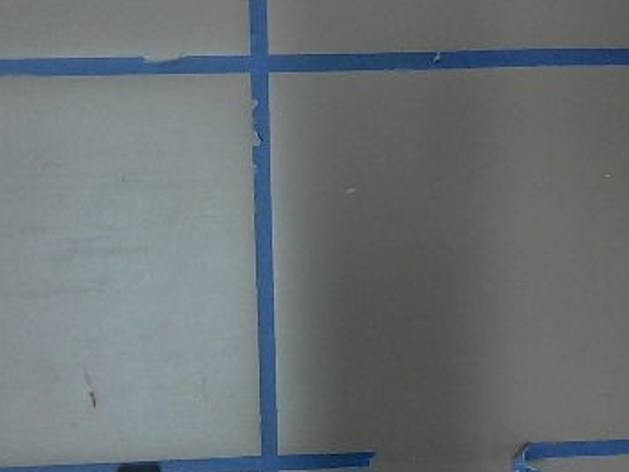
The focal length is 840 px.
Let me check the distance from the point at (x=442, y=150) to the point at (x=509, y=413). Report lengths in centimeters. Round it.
approx. 17 centimeters

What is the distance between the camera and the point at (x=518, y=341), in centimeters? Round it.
approx. 50 centimeters

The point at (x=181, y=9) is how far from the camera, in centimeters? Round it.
approx. 46 centimeters

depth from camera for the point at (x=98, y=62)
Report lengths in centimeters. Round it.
approx. 47 centimeters

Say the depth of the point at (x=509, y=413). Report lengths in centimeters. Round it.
approx. 51 centimeters

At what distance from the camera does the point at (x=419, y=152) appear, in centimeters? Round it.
approx. 48 centimeters

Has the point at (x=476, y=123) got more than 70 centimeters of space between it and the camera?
no

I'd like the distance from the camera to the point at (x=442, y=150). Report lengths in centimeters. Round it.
approx. 48 centimeters

